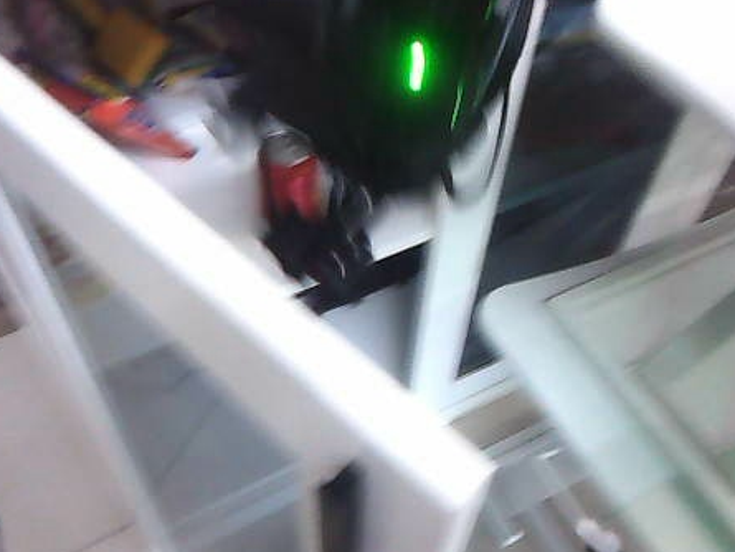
Out of point (x=32, y=382) and point (x=202, y=99), the one further from the camera is point (x=32, y=382).
By my estimate, point (x=595, y=157) is 34 in from the camera.
Point (x=126, y=266) appears at a camera distance of 12 in.
The distance from the camera to point (x=524, y=88) comes out to 27 in.
Measured from the camera, point (x=714, y=5) is 22 in away.
Point (x=126, y=266) lies at a distance from point (x=524, y=88) of about 19 in.
From where the picture was taken, point (x=60, y=17) is about 34 in away.
